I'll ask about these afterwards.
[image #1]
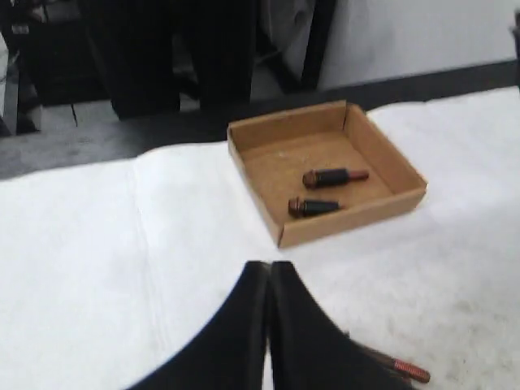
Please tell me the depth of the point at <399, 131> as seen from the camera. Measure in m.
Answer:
0.514
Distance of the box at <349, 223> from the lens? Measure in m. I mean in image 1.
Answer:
0.384
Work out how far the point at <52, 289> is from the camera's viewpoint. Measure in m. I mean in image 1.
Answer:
0.336
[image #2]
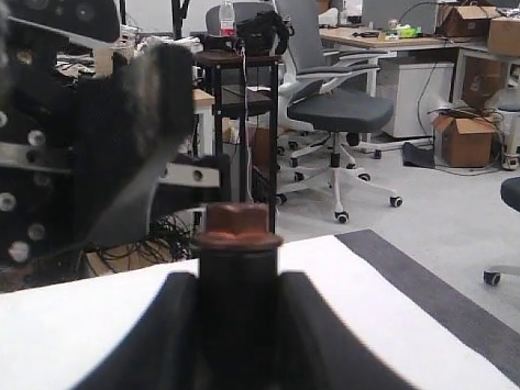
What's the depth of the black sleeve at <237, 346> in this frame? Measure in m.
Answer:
0.111
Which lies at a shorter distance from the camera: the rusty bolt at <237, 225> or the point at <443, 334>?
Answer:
rusty bolt at <237, 225>
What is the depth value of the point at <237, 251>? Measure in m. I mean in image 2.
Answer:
0.111
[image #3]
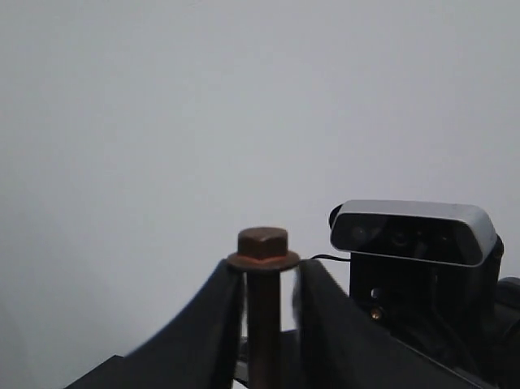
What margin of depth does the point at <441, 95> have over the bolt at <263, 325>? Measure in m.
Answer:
0.417
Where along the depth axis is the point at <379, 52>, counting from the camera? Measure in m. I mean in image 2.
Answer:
3.401
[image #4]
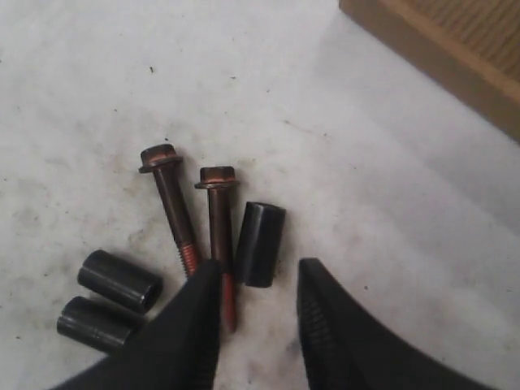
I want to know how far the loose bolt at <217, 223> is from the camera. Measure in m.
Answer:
0.177
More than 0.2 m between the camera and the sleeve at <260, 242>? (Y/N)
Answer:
N
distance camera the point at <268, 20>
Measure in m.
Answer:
0.189
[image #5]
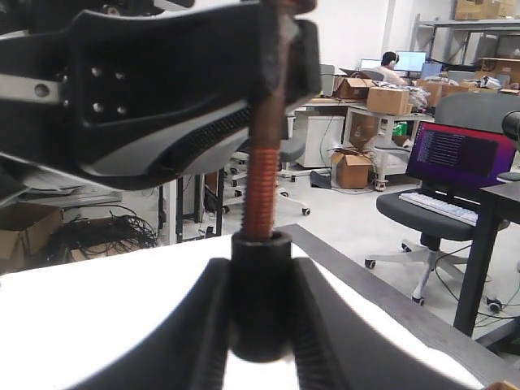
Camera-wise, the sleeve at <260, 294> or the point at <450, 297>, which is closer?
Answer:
sleeve at <260, 294>
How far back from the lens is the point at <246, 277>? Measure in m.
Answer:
0.106
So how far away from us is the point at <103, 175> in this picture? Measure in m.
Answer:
0.138
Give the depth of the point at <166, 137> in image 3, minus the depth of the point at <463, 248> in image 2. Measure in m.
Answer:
-1.818
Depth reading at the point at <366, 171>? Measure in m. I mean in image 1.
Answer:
0.443
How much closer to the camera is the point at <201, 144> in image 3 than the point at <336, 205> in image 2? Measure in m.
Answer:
2.147
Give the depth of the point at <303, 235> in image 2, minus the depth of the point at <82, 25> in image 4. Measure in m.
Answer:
2.312
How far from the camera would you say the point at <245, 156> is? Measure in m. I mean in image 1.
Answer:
0.461
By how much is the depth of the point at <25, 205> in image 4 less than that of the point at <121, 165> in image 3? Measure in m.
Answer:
0.406
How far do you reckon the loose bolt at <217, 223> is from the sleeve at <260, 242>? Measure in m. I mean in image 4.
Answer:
0.022
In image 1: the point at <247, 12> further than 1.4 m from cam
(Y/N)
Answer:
N
